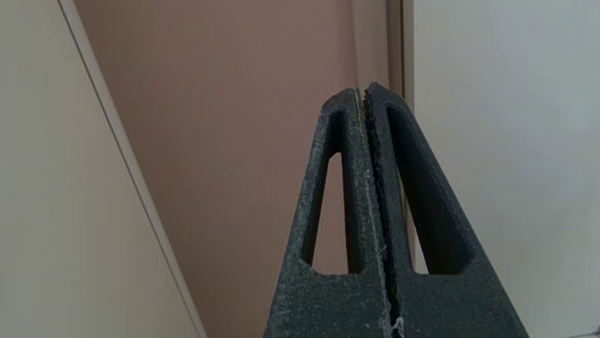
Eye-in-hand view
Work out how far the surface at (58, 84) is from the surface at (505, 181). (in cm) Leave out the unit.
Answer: 47.5
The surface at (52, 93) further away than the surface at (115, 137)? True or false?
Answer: False.
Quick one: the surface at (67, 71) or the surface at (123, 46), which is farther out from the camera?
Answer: surface at (123, 46)
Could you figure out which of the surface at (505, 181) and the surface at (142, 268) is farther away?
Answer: surface at (505, 181)
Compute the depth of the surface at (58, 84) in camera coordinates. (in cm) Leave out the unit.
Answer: 40.9
